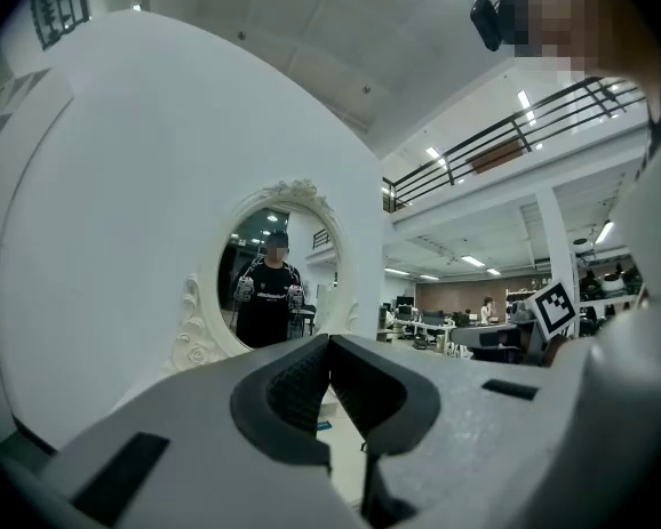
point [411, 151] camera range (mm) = 4167
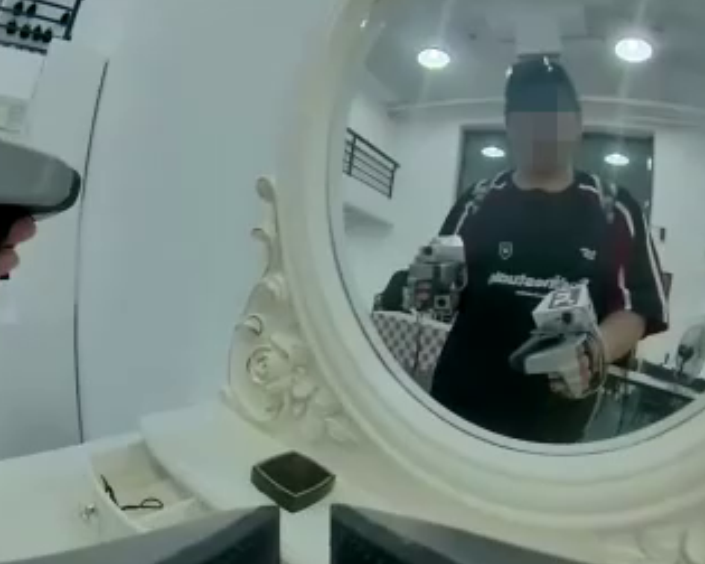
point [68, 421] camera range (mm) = 1099
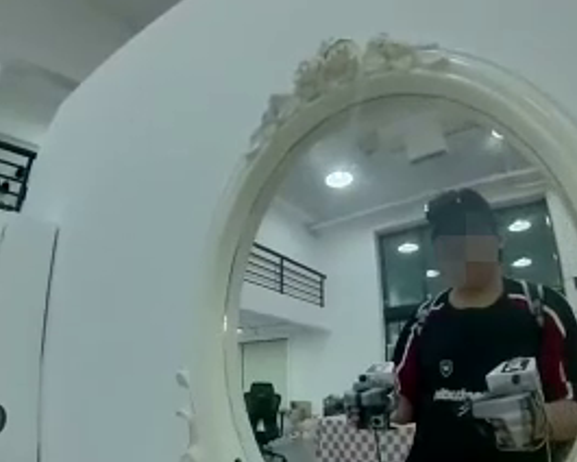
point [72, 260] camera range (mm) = 1148
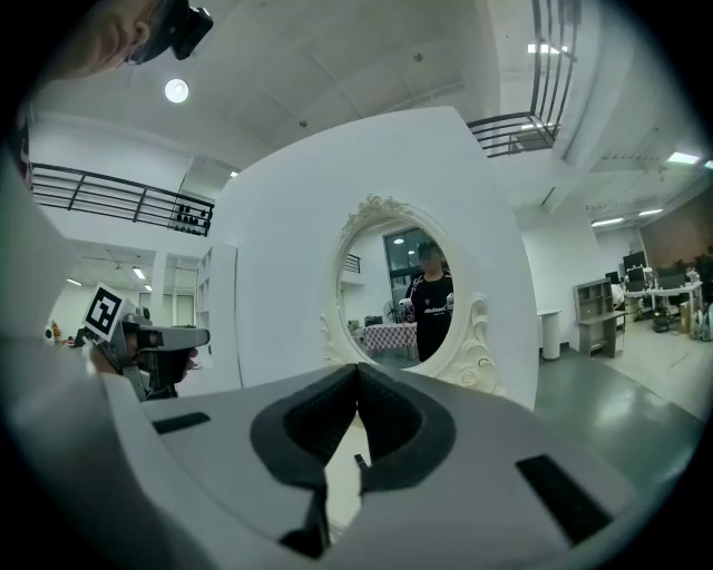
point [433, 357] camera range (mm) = 467
